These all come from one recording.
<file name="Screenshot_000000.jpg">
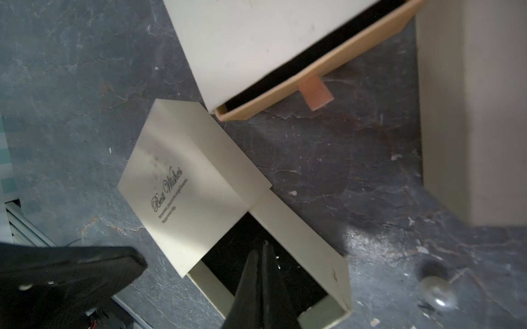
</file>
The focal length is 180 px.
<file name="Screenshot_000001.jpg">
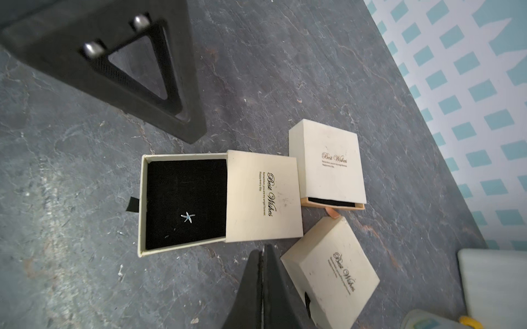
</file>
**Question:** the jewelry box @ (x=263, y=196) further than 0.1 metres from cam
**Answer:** yes

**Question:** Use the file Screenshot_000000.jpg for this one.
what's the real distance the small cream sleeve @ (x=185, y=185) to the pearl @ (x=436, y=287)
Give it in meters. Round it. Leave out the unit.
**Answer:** 0.14

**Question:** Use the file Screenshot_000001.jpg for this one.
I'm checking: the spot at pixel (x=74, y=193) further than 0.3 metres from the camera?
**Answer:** no

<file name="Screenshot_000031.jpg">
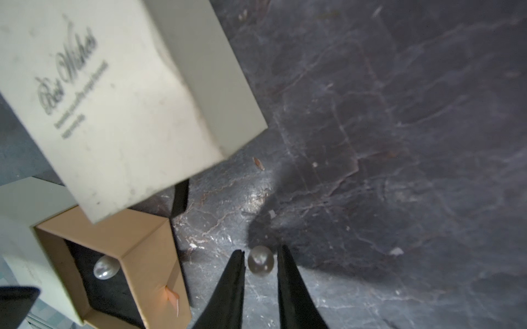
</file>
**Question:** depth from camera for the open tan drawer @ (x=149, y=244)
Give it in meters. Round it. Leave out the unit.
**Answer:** 0.10

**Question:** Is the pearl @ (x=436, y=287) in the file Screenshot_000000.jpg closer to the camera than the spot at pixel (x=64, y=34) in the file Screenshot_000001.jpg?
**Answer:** no

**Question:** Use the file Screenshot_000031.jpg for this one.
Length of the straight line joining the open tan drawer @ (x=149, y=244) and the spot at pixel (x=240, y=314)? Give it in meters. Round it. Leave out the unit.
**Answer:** 0.06

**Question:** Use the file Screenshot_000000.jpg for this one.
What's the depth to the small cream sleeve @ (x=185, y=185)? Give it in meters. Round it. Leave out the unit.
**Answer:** 0.11

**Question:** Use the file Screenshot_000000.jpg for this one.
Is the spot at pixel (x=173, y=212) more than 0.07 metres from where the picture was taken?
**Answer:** yes

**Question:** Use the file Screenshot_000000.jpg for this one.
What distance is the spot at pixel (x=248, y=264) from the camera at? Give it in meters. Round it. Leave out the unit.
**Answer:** 0.08

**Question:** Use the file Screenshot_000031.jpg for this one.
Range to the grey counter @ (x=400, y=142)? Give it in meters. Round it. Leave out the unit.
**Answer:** 0.06

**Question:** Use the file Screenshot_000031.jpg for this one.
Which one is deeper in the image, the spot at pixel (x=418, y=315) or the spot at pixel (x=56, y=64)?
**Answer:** spot at pixel (x=418, y=315)

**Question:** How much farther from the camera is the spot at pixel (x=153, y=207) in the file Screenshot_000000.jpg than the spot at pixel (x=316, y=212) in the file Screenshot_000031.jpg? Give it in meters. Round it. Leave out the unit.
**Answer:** 0.04

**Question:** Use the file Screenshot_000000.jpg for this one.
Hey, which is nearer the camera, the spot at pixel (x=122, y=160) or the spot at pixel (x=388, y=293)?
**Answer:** spot at pixel (x=388, y=293)

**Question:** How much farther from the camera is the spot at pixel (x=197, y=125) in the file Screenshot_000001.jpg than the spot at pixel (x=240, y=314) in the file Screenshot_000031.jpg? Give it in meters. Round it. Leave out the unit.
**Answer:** 0.04

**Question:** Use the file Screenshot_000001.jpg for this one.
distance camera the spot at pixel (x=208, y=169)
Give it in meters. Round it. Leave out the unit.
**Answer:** 0.18

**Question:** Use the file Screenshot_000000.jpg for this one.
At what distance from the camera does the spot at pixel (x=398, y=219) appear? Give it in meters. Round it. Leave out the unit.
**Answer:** 0.10

